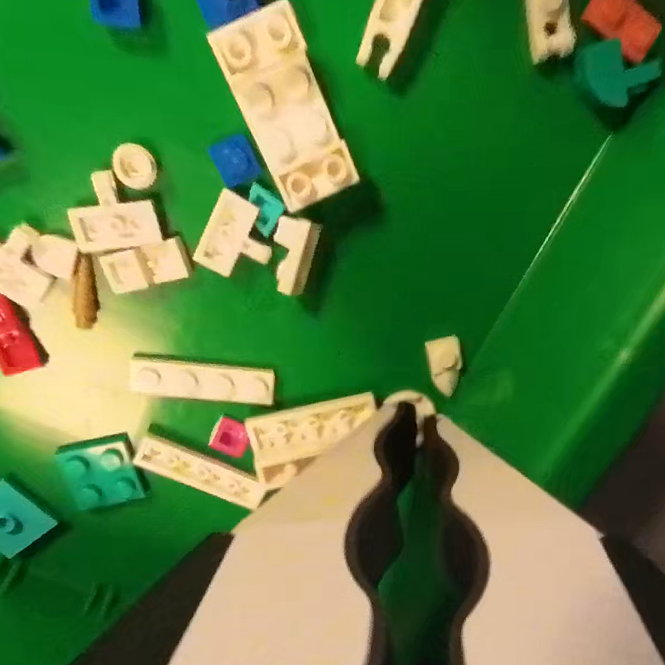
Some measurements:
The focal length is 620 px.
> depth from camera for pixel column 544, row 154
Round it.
~15 cm
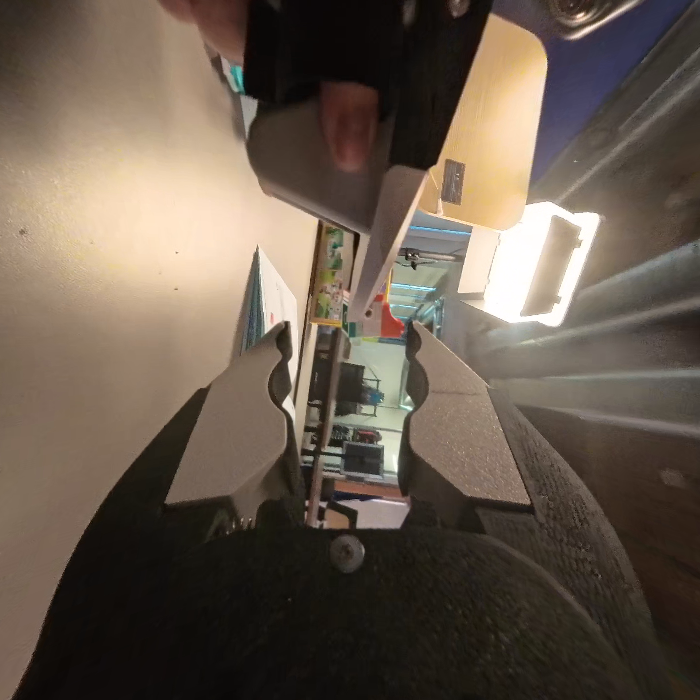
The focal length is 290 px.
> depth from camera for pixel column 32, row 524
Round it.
~9 cm
